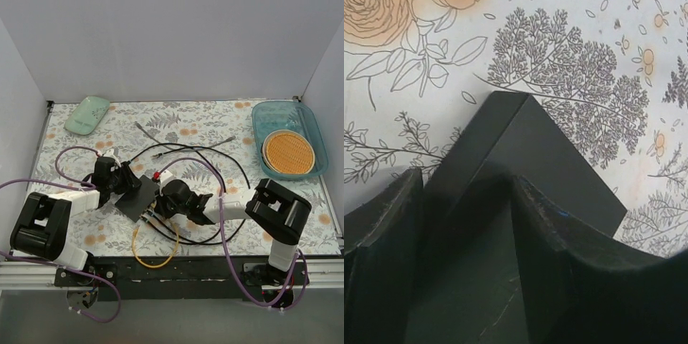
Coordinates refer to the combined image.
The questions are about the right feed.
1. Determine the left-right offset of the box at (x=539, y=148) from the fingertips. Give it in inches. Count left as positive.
-1.3
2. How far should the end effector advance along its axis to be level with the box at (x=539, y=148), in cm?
2.2
